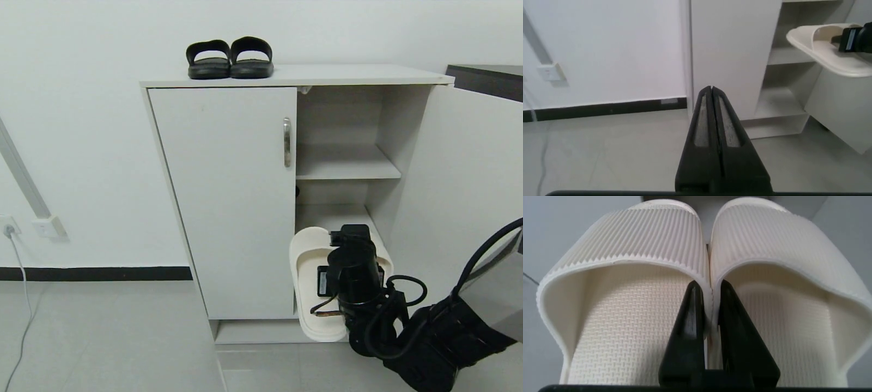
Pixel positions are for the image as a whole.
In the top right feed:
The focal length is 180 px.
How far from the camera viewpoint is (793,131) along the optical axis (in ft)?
2.474

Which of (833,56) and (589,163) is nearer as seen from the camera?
(833,56)

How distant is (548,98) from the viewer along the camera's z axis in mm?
729

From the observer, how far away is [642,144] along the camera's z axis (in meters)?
0.698

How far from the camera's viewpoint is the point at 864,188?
584 millimetres

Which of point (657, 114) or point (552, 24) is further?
point (657, 114)

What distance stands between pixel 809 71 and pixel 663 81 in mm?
562

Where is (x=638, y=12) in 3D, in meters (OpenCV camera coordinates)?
(-0.202, -0.297, 0.598)

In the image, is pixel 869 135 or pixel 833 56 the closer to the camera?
pixel 833 56

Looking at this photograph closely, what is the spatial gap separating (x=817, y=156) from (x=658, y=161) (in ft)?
2.004

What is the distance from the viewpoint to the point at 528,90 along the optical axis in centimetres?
69.7

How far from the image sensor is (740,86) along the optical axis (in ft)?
1.774

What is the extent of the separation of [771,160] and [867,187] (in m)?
0.313

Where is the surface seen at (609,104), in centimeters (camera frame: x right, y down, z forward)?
(-38.6, 2.0, 77.4)

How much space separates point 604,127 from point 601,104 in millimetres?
101

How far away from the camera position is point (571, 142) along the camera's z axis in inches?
27.64

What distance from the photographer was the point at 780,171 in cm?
62.5
